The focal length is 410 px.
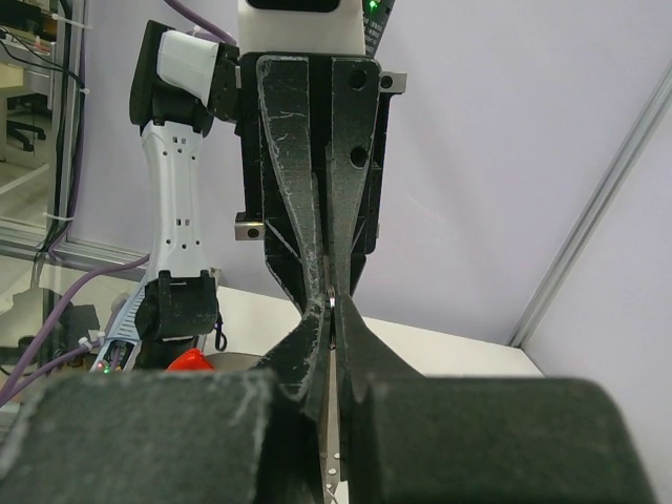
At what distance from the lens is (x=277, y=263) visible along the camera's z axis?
0.665 ft

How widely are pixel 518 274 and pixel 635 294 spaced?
0.23 m

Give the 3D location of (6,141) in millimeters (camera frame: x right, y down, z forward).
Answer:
(-2258, -776, 2762)

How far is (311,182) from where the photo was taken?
0.17 meters

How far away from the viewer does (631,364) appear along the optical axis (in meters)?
0.72

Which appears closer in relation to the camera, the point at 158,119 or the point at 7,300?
the point at 158,119

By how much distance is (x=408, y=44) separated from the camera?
2.272 feet

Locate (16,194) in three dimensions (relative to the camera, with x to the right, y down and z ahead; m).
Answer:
(-1.794, -0.336, 2.257)

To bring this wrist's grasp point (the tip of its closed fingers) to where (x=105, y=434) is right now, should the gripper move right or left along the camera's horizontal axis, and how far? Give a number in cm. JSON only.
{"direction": "left", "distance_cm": 1.6}

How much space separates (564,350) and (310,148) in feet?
2.93

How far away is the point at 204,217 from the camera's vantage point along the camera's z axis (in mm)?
772

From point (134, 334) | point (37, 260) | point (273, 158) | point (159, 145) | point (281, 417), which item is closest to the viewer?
point (281, 417)

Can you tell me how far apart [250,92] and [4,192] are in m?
2.76

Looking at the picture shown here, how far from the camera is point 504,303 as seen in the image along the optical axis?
961 mm

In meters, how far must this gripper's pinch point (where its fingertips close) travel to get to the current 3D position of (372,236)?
0.08

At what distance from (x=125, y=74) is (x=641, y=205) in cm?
95.6

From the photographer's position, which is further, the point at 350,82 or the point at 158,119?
the point at 158,119

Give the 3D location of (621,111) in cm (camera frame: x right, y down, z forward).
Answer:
(55.9, -28.2, 79.7)

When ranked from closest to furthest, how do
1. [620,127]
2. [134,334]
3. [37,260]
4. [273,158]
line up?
[273,158]
[134,334]
[37,260]
[620,127]

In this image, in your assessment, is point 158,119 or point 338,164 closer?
point 338,164

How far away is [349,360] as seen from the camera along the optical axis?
8.7cm

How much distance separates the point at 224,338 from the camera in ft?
2.05

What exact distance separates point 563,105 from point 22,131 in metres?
3.33

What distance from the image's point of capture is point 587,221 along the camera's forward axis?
2.857 feet

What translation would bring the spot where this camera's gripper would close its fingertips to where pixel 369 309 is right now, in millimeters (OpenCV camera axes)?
(72, 103, 763)

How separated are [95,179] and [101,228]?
9.3 centimetres

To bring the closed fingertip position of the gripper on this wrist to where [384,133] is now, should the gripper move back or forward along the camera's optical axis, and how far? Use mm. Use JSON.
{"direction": "forward", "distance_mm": 54}
